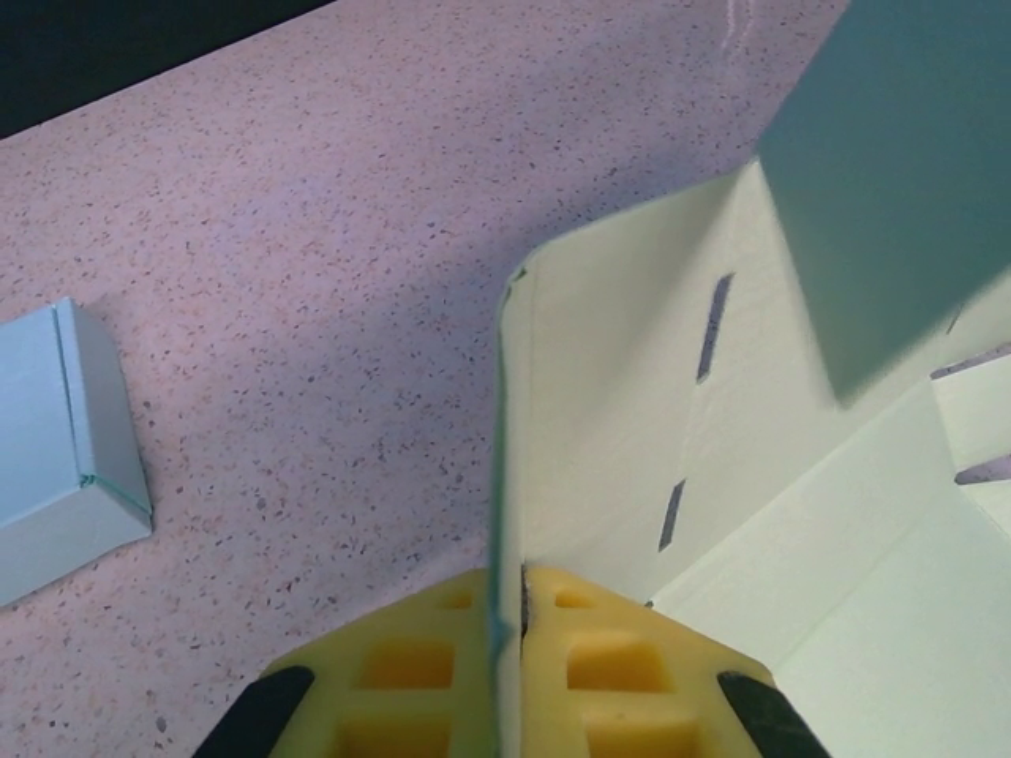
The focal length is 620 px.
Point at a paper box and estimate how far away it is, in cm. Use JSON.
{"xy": [75, 504], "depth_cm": 22.8}
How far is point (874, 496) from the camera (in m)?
0.196
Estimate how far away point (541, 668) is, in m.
0.063
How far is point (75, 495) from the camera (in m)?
0.225
